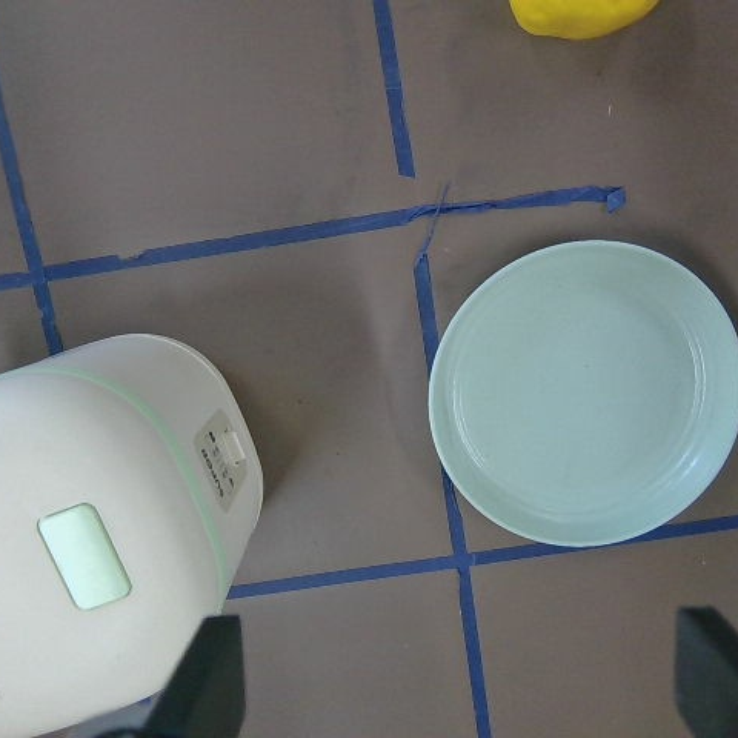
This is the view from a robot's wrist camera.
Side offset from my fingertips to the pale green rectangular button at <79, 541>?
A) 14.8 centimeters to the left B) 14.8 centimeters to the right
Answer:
A) 14.8 centimeters to the left
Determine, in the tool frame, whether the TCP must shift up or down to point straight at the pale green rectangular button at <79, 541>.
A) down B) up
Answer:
A) down
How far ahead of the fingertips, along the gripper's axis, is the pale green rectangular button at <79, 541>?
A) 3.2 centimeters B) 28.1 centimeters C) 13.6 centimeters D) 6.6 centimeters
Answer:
C) 13.6 centimeters
